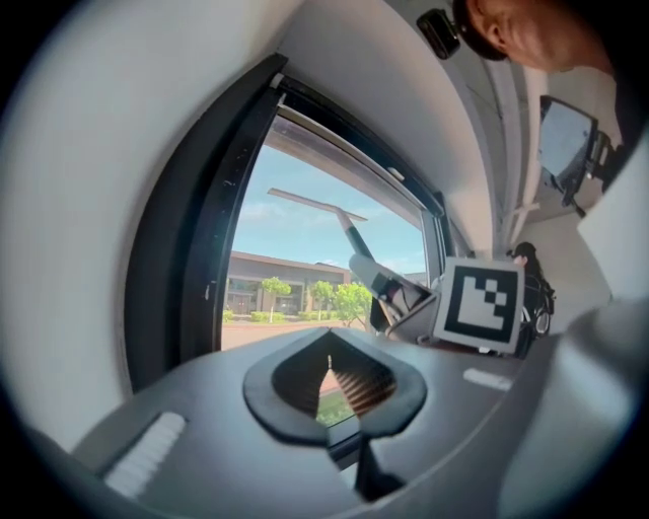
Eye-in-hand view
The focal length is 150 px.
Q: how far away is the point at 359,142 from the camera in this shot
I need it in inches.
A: Looks like 13.5 in.
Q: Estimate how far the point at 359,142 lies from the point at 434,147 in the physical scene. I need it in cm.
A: Estimated: 33.5 cm.
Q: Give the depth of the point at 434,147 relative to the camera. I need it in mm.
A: Close to 422 mm.
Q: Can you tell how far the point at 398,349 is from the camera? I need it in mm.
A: It's 72 mm away.
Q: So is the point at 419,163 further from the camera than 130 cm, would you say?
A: No
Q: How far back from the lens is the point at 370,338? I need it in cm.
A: That's 8.6 cm.
